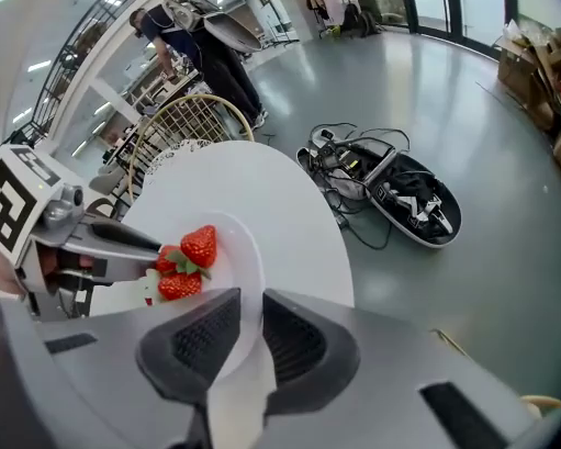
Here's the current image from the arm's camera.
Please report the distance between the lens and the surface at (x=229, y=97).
103.8 cm
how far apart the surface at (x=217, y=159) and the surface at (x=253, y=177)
8.0 cm
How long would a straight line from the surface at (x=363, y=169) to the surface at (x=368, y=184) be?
17.5 cm
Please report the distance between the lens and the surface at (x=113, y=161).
159.7 cm
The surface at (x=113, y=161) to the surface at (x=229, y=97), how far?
214.3 cm
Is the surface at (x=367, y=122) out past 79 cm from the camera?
yes
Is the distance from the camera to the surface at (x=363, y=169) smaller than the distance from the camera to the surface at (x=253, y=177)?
no
